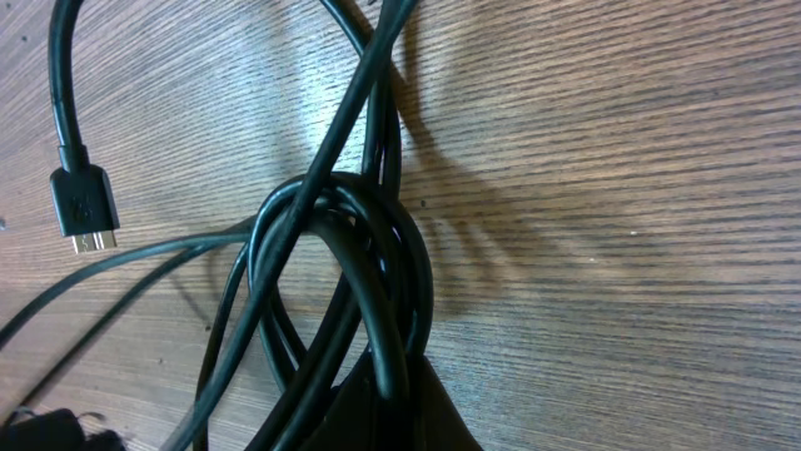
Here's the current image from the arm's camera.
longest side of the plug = 3 centimetres
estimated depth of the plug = 13 centimetres
